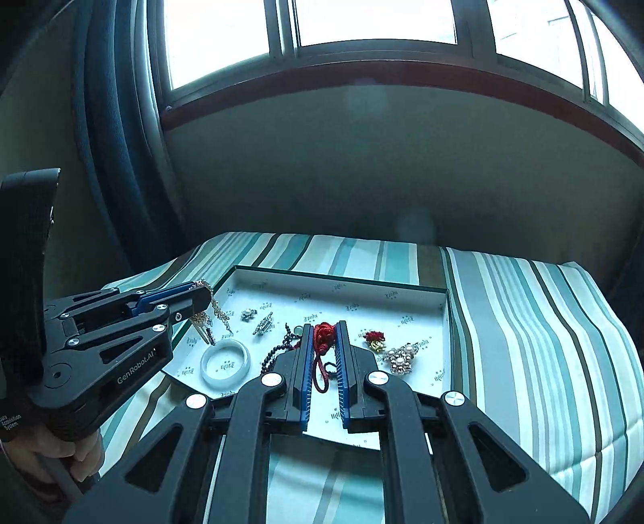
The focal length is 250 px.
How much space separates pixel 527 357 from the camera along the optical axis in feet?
0.743

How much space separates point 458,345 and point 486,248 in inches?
21.71

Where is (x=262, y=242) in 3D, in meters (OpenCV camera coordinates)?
(-0.144, -0.064, 0.543)

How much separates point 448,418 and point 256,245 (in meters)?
0.525

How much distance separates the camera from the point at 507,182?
523mm

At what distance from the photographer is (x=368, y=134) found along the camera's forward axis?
0.567 metres

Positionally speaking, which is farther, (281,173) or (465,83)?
(281,173)

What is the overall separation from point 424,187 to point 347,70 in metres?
0.376

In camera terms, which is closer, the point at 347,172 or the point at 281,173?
the point at 347,172

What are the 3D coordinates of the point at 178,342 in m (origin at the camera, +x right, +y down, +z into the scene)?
(-0.197, 0.096, 0.277)

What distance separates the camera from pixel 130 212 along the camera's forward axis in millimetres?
628

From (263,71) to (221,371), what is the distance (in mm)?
792

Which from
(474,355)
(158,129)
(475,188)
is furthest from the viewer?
(158,129)

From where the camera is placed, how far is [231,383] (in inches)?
9.96

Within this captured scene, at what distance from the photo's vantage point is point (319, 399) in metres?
0.238

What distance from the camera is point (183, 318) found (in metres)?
0.139

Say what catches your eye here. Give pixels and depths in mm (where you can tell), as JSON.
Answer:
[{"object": "tray", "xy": [402, 287], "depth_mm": 318}, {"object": "red cord charm", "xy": [323, 341]}]

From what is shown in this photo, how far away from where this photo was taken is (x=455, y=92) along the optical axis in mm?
429
